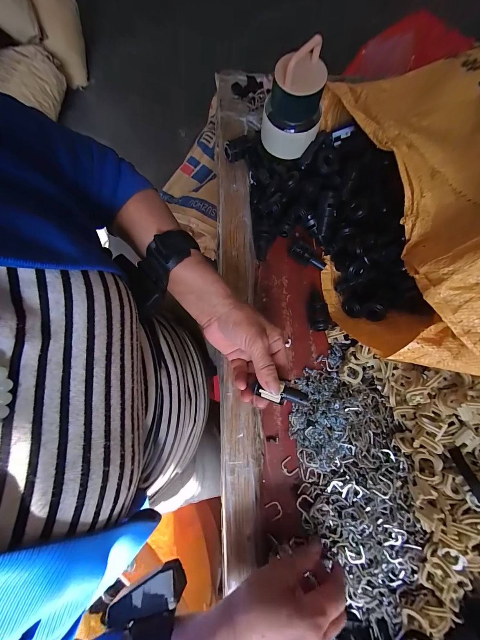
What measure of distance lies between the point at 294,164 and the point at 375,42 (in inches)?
17.61

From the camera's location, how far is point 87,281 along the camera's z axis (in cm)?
17.7

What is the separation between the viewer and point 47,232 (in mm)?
163

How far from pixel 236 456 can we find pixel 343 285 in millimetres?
259

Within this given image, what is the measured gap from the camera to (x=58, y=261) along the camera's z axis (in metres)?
0.16

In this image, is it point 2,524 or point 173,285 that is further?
point 173,285

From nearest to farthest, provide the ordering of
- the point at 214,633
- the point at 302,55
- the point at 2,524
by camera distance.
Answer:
the point at 2,524
the point at 214,633
the point at 302,55

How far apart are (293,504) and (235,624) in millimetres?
119

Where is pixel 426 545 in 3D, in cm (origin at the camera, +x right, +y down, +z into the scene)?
(19.7, 23.8, 26.8)

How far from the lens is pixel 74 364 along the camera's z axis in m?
0.16

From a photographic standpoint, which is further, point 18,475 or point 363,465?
point 363,465

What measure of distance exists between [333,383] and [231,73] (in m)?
0.53

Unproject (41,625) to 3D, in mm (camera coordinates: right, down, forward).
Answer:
(-107, 165, 137)

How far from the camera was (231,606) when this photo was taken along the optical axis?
0.751 ft

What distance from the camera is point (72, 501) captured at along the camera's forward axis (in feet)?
0.46

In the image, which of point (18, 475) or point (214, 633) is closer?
point (18, 475)

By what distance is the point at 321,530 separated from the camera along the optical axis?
29.6cm

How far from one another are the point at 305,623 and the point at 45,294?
32.6cm

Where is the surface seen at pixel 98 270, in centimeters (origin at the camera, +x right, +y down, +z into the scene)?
(-10.5, -3.6, 18.8)

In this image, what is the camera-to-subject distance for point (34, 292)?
156 millimetres

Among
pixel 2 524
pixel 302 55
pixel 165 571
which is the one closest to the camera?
pixel 2 524

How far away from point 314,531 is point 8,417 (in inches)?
13.01

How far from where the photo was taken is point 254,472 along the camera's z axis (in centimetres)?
30.3
